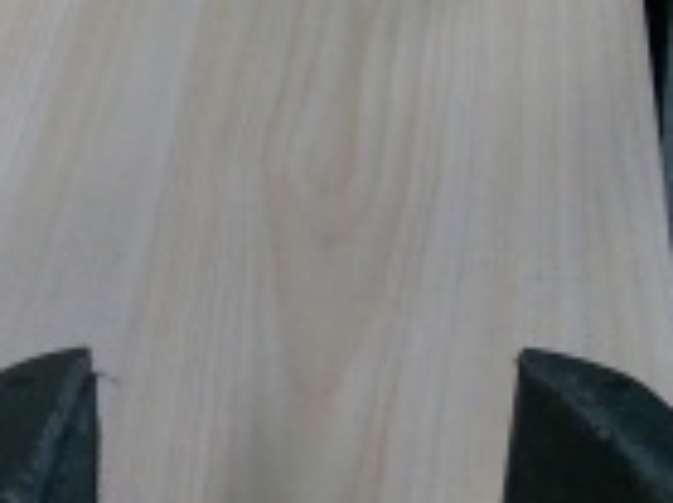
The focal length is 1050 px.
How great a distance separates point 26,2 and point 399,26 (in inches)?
3.53

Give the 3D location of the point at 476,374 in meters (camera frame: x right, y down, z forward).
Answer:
(0.026, 0.024, 0.200)

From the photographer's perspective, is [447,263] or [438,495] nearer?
[438,495]

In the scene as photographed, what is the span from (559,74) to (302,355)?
3.97 inches

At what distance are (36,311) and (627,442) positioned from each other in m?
0.137

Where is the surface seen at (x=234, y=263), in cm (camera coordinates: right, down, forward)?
(-2.1, 0.3, 21.0)

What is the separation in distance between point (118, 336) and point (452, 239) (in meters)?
0.072

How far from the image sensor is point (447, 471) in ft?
0.611

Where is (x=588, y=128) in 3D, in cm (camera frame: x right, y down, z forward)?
(5.5, -2.7, 24.6)

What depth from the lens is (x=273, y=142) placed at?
23.2 cm

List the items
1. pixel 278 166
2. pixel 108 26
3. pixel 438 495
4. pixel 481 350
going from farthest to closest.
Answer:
pixel 108 26 > pixel 278 166 > pixel 481 350 > pixel 438 495

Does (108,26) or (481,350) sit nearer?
(481,350)

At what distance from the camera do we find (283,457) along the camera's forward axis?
184 millimetres

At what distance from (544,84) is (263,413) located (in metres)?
0.111

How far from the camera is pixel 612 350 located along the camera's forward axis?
0.208 m

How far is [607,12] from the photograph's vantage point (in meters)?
0.273

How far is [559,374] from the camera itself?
3.89 inches

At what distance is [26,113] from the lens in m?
0.230

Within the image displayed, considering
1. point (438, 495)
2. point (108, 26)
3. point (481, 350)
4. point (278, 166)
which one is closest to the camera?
point (438, 495)

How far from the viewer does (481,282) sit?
0.703 ft

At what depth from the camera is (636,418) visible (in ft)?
0.297

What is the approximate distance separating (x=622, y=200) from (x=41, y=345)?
125 millimetres

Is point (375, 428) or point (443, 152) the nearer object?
point (375, 428)
